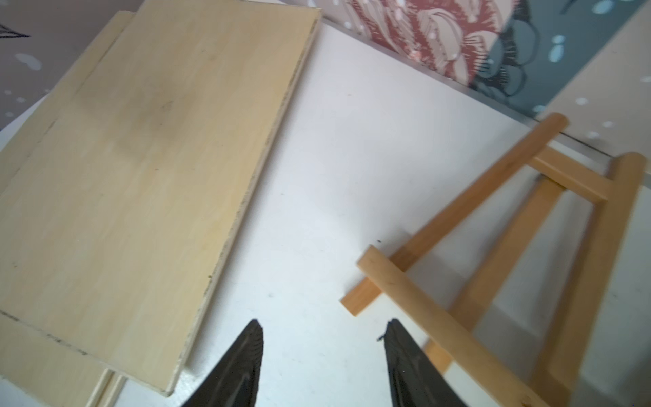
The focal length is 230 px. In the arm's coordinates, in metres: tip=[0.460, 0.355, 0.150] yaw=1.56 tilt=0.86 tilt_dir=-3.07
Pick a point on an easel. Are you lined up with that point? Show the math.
Easel: at (451, 346)
Going straight down, the gripper lands at: (338, 316)
Offset right in the picture: about 0.082 m
Offset up in the picture: about -0.015 m
Picture right, in the arm's axes = (cos(yaw), sin(yaw)) = (cos(1.56), sin(1.56)) = (0.011, 1.000)
Picture up, in the arm's axes = (-sin(yaw), cos(yaw)) = (-1.000, 0.011)
Move = offset right * picture right + offset up * picture up = 0.082 * (0.011, 1.000) + (-0.015) * (-1.000, 0.011) = (0.016, 0.082) m
New position = tip + move = (0.460, 0.355) + (0.016, 0.082) = (0.476, 0.437) m
Distance to move = sqrt(0.016^2 + 0.082^2) = 0.084 m
Lined up (within 0.02 m)? 0.084 >= 0.02, so no
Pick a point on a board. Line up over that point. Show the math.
Board: at (125, 198)
Going straight down, the gripper lands at: (338, 316)
Offset right in the picture: about -0.237 m
Offset up in the picture: about 0.110 m
Picture right, in the arm's axes = (cos(yaw), sin(yaw)) = (cos(1.56), sin(1.56)) = (0.011, 1.000)
Picture up, in the arm's axes = (-sin(yaw), cos(yaw)) = (-1.000, 0.011)
Move = offset right * picture right + offset up * picture up = -0.237 * (0.011, 1.000) + 0.110 * (-1.000, 0.011) = (-0.113, -0.236) m
New position = tip + move = (0.460, 0.355) + (-0.113, -0.236) = (0.347, 0.119) m
Distance to move = sqrt((-0.113)^2 + (-0.236)^2) = 0.262 m
Lined up before the move (within 0.02 m)? 0.262 >= 0.02, so no
